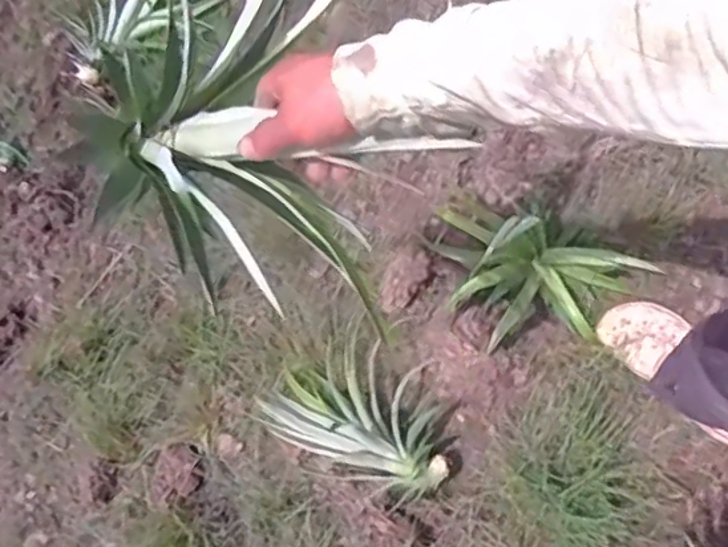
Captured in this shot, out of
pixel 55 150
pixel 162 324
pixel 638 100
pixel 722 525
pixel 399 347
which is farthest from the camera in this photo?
pixel 55 150

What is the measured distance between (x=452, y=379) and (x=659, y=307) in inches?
13.87

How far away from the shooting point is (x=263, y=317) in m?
1.468

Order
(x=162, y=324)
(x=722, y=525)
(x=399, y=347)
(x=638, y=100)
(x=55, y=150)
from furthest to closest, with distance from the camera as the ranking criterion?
(x=55, y=150) > (x=162, y=324) > (x=399, y=347) > (x=722, y=525) > (x=638, y=100)

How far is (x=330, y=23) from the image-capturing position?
5.109 ft

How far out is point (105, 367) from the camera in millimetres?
1532

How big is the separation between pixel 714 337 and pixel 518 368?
1.808ft

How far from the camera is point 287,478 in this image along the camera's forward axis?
1366 mm

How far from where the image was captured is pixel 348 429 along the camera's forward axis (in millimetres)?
1217

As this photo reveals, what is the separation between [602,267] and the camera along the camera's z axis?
119.3cm

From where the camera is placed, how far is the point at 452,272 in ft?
4.333

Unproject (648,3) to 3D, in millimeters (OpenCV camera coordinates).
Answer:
(140, -133, 367)

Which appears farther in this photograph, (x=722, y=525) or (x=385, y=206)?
(x=385, y=206)

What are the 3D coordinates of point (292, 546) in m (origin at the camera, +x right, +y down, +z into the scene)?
(-0.127, 0.486, 1.331)

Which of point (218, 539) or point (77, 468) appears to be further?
point (77, 468)

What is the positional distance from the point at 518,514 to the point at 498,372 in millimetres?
231

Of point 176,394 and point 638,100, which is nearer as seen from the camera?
point 638,100

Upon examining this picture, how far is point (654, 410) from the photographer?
3.871 ft

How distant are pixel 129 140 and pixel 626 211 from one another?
0.879 metres

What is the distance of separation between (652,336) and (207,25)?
1087mm

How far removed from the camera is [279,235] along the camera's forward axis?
1.477 m

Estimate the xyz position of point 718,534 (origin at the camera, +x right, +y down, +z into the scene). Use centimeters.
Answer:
(52.9, 39.0, 111.6)

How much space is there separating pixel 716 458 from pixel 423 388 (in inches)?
19.07
